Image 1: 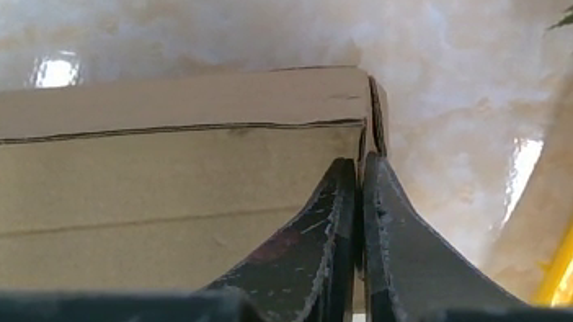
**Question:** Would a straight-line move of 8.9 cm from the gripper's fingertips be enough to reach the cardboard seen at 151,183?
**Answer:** yep

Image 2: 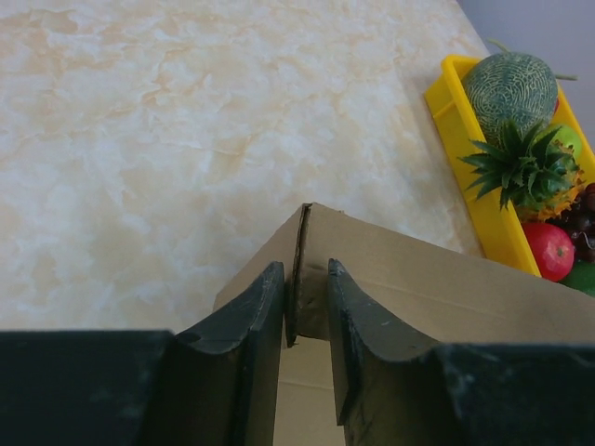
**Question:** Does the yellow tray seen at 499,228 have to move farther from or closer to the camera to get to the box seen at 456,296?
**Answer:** closer

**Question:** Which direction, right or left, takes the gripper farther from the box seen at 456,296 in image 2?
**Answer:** left

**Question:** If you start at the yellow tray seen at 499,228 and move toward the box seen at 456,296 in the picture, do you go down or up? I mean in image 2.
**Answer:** down

